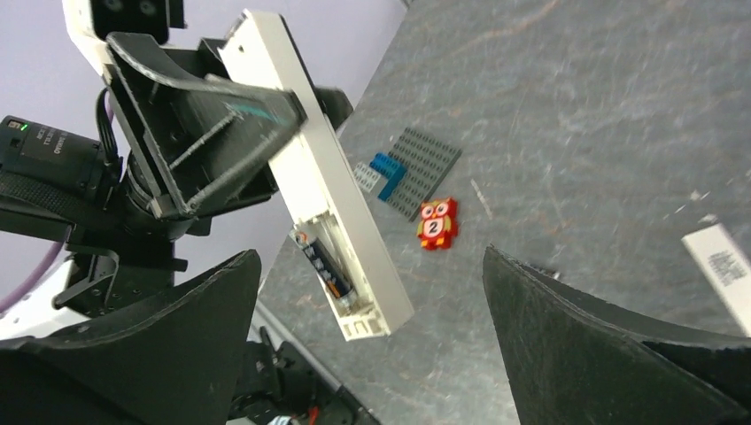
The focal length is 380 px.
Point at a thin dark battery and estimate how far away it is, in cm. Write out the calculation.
Position in the image: (340, 287)
Opposite edges: (297, 226), (352, 305)
Size in pixels = sqrt((352 - 297)^2 + (305 - 226)^2) = 96 px
Physical size: about 4.4 cm
Depth = focal length * physical size / size in pixels = 380 * 4.4 / 96 = 17.4 cm
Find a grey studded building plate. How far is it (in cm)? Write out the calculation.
Position in the image: (429, 157)
Opposite edges: (389, 204), (435, 138)
Size in pixels = sqrt((435 - 389)^2 + (204 - 138)^2) = 80 px
Physical size: about 12.5 cm
Depth = focal length * physical size / size in pixels = 380 * 12.5 / 80 = 59.4 cm
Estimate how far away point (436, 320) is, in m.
0.480
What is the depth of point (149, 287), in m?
0.283
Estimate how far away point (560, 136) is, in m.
0.470
